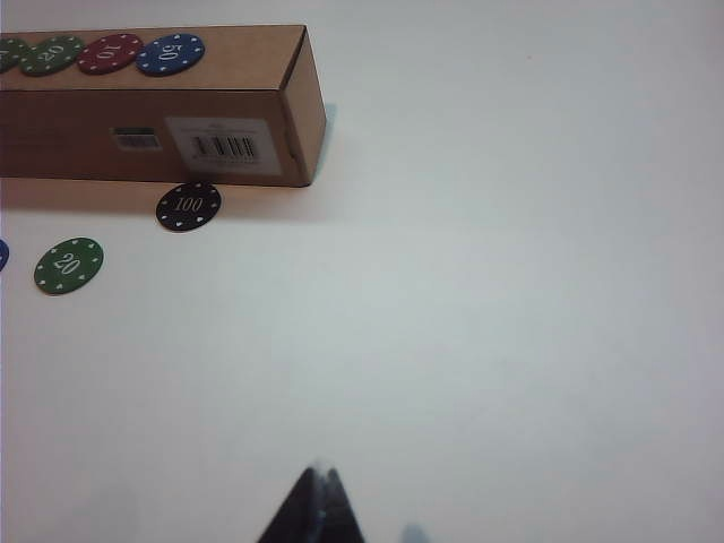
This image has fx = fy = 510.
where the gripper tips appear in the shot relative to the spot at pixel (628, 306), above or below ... below
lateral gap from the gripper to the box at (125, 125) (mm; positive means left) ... 136
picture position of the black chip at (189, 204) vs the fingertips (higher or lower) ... higher
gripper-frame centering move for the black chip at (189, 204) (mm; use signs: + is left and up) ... [105, -49]
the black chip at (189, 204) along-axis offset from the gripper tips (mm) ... 225
